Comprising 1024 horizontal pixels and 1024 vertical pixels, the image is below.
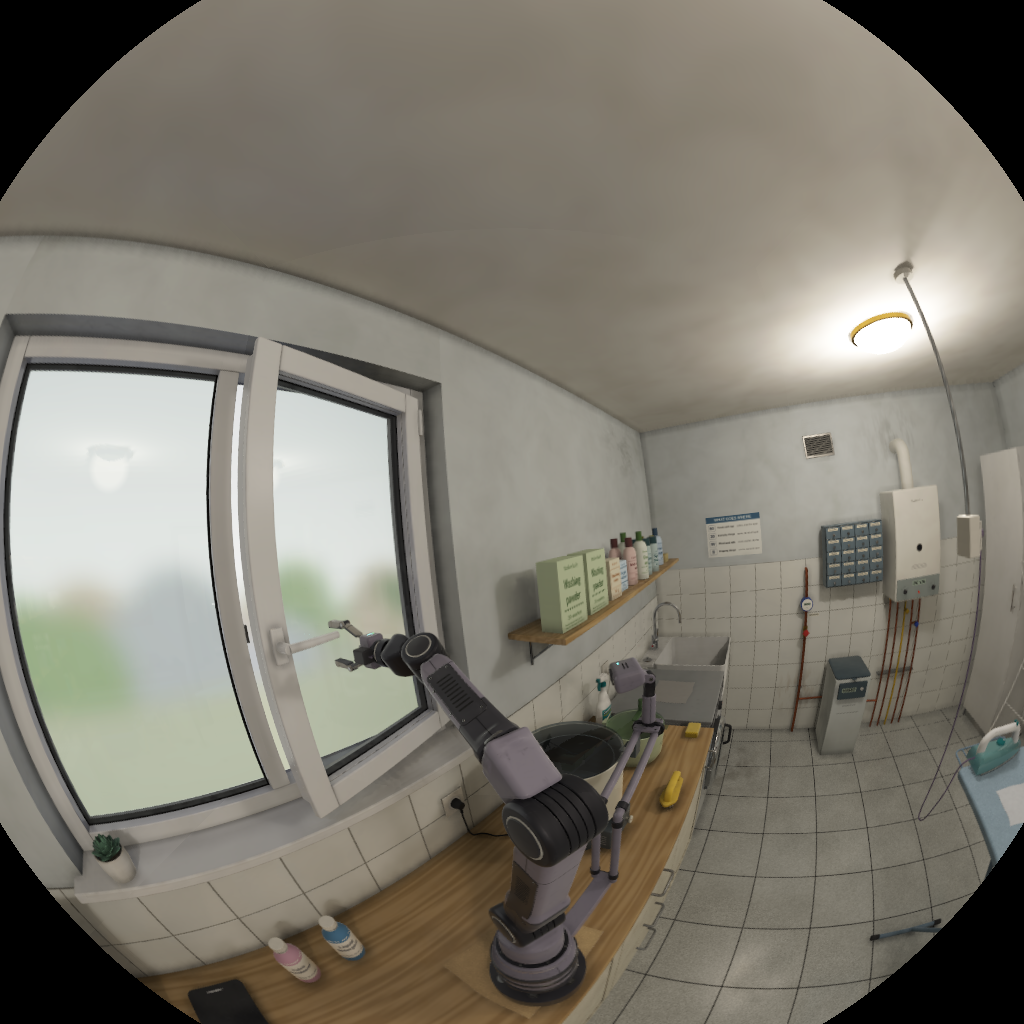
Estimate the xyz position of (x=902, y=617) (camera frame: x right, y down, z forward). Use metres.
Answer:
(2.820, 0.762, 1.414)

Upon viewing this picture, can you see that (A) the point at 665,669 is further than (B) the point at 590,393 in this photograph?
Yes

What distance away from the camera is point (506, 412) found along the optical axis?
128.5cm

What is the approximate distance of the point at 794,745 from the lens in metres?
1.683

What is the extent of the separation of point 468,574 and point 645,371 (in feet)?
3.978

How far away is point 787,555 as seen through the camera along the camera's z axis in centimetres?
204.3

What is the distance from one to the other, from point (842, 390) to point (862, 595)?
1.433 m

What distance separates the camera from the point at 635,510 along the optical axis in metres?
2.383

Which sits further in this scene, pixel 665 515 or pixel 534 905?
pixel 665 515

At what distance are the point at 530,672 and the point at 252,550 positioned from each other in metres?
1.025

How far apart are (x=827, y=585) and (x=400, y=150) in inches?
114.74

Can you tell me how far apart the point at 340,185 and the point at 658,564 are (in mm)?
2208

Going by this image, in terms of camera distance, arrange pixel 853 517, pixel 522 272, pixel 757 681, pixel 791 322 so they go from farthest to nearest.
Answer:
pixel 757 681
pixel 853 517
pixel 791 322
pixel 522 272

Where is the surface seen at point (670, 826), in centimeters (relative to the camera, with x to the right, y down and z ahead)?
(49.1, 97.5, 74.0)

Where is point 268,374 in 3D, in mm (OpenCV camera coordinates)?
(-474, -268, 557)

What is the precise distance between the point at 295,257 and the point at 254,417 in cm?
41.4

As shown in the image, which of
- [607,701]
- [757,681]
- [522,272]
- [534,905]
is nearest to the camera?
[534,905]

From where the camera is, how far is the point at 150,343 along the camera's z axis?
42.6cm

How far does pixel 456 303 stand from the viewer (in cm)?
91.5

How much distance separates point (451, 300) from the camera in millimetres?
897

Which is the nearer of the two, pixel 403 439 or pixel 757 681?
pixel 403 439

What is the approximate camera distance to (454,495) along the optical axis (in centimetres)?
103.2

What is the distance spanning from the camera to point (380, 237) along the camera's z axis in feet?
1.959
